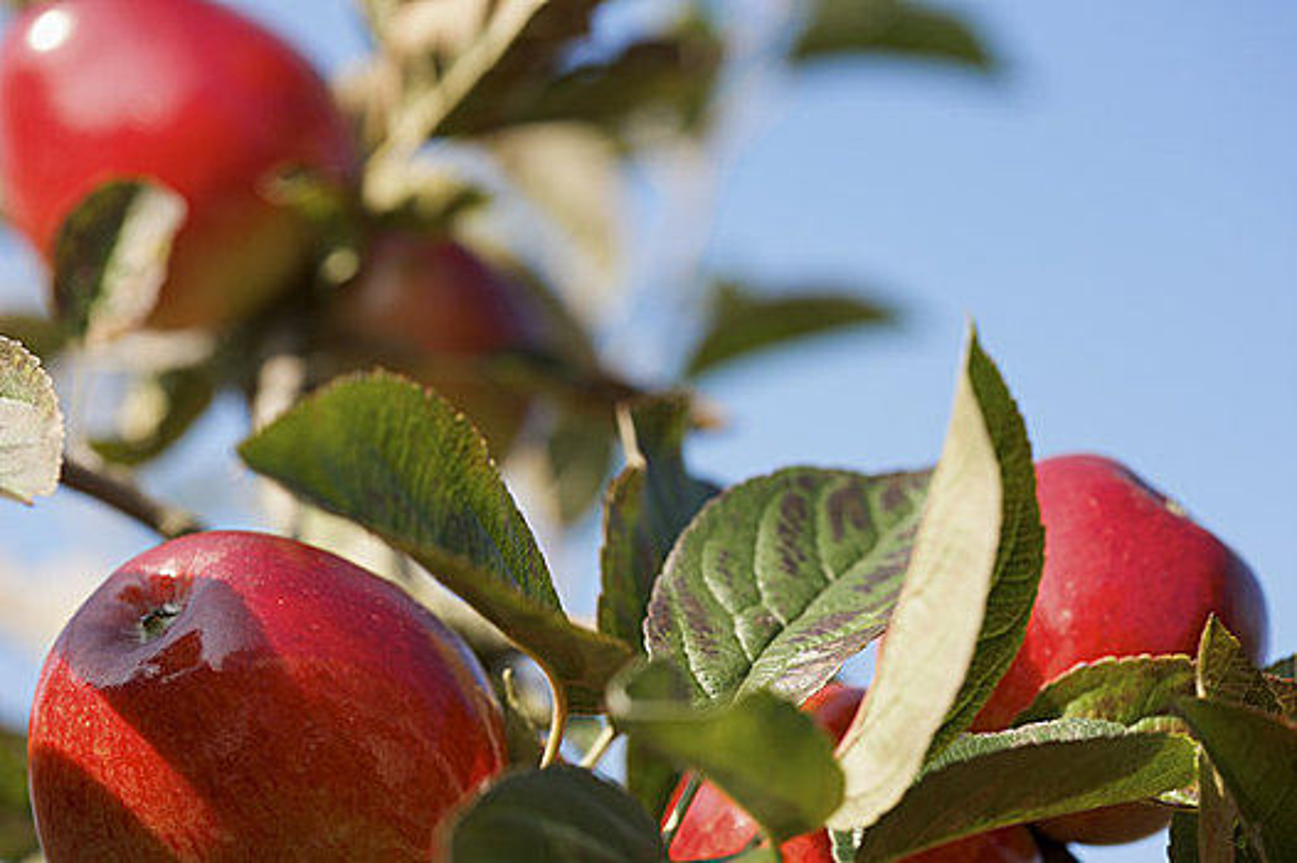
Tell me the depth offset from the green leaf at (950, 600) to the ripe red apple at (1118, 602). Give it in cm. Round it.
Answer:
12
Is the point at (731, 595) located more distant from the camera compared to the thin twig at (129, 499)?
Answer:
no
What distance is the point at (1056, 600) from the camera at? Give it in cm. Round it.
Answer:
48
What's the z-distance of the point at (1093, 494) from the camera? Give it in cm. Round it.
Answer:
49
What's the depth of the point at (437, 711) in this frame? Give it in cm. Round it.
Answer:
44
I want to know how far the thin twig at (129, 499) is from the ripe red apple at (1118, 602). Give it in cm. Round it.
Answer:
21
